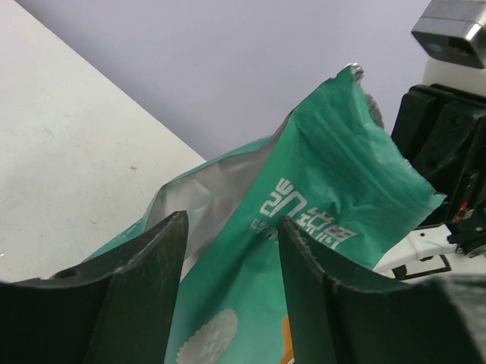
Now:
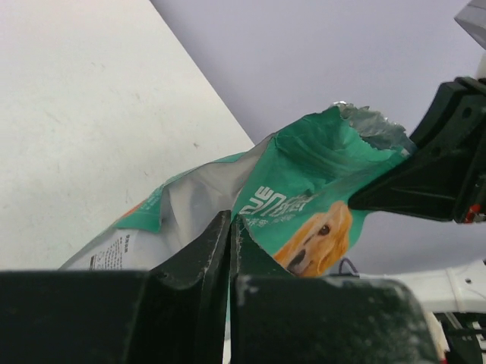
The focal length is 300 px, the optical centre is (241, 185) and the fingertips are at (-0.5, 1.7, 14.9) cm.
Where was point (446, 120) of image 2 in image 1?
[428, 132]
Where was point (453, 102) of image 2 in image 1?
[430, 113]
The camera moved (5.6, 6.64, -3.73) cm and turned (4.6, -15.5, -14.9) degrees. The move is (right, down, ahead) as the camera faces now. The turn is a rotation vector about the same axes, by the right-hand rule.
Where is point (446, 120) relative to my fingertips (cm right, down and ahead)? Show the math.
Match in image 1: (428, 132)
Lens distortion: small
With the camera's turn undone = (428, 132) rotated by (-4.6, 15.5, 14.9) degrees = (572, 220)
Disparity in x = 572 - 446 = 126 px
Pixels from centre = 572 - 241 = 331 px
Depth = (focal length · move right - pixels from centre · move ahead) / disparity = (300 · 5.6 - 331 · (-3.73)) / 126 = (1680 - (-1234.63)) / 126 = 2914.63 / 126 = 23.1 cm
Right of the camera ≈ 16.0 cm
Down from the camera ≈ -5.1 cm
Offset = (right, down, depth) - fingertips = (16.0, -5.1, 23.1) - (-0.5, 1.7, 14.9) = (16.5, -6.8, 8.2) cm
Would closing now pinch that exact spot? no
